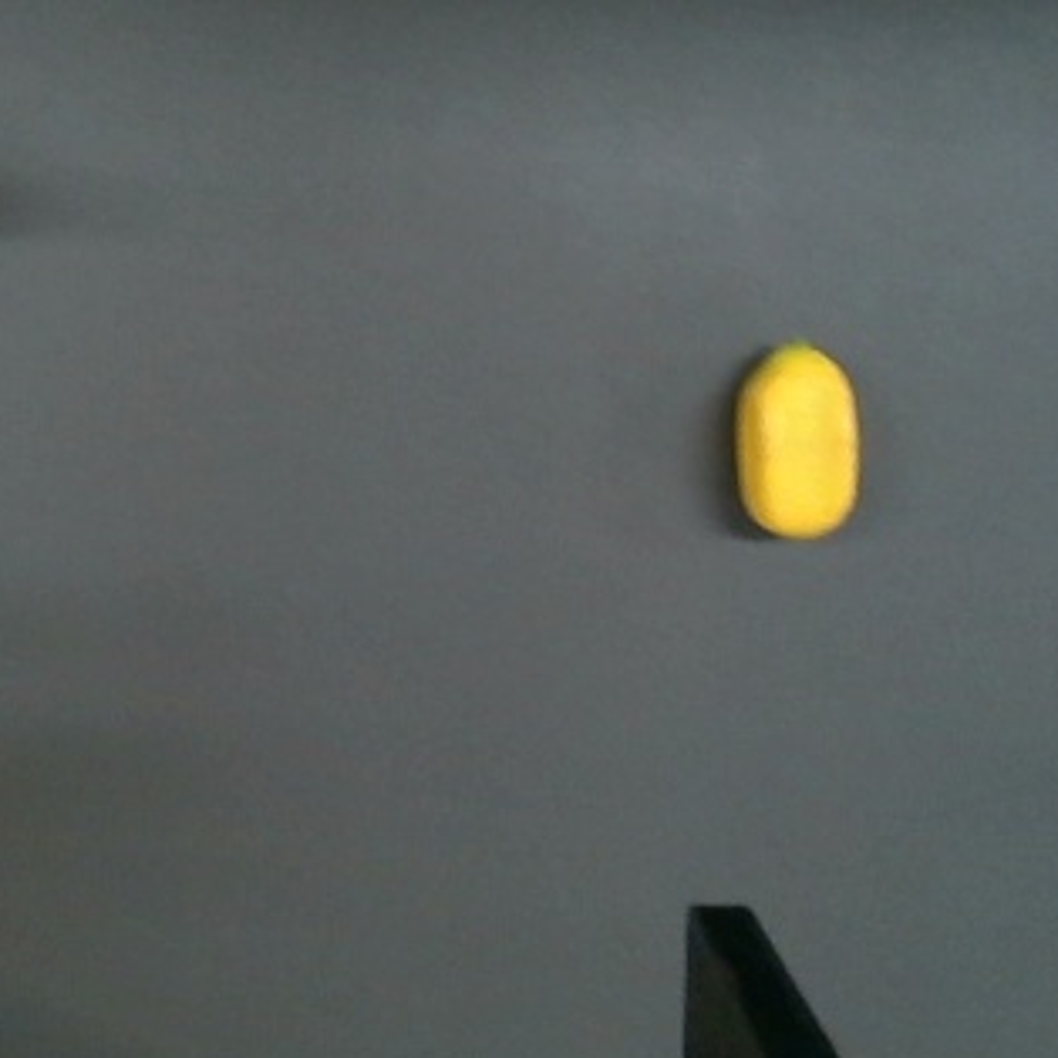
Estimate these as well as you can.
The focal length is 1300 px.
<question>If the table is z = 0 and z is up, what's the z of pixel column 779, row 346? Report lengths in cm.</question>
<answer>Approx. 0.0 centimeters.</answer>
